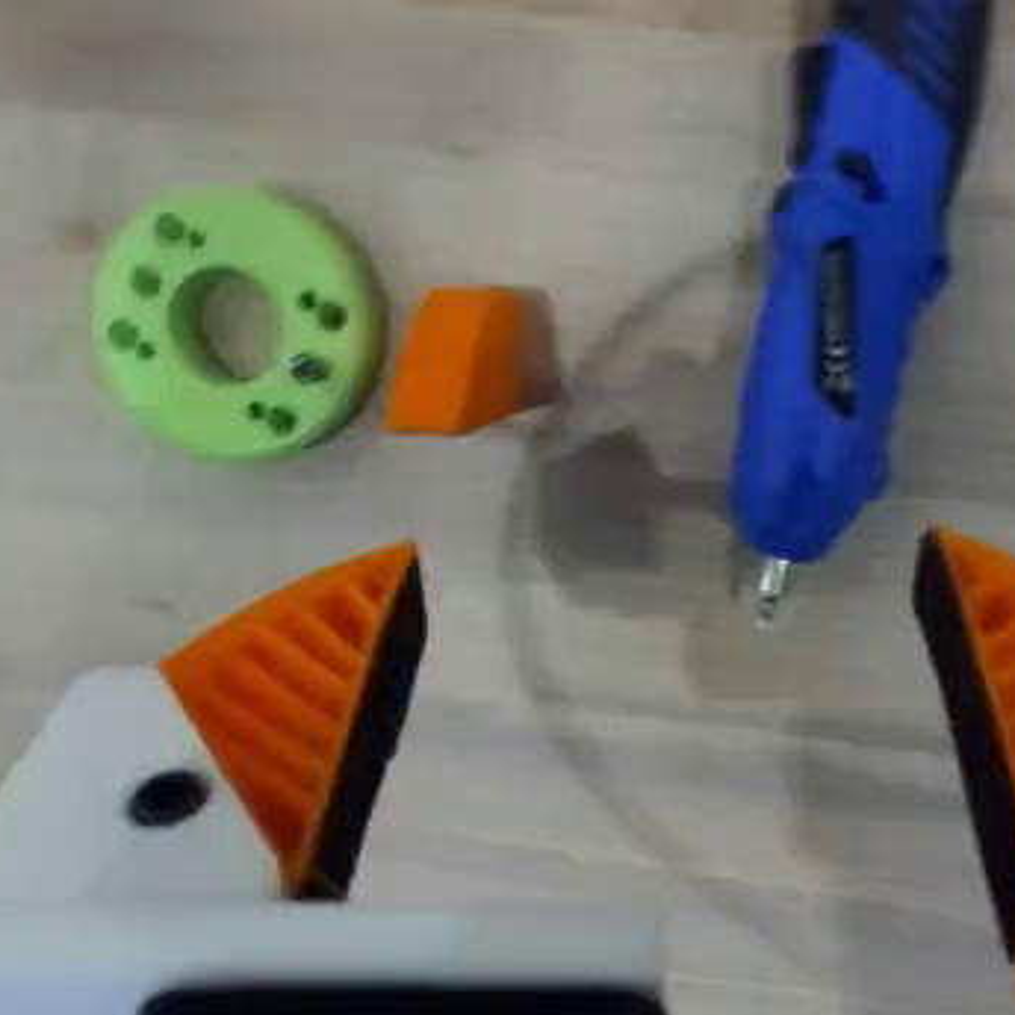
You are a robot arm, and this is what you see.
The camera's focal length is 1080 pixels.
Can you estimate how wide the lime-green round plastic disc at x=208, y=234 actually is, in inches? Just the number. 3.6
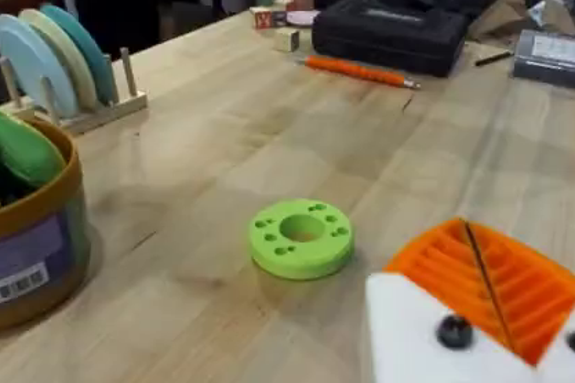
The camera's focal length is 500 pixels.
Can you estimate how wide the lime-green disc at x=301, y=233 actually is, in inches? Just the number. 3.3
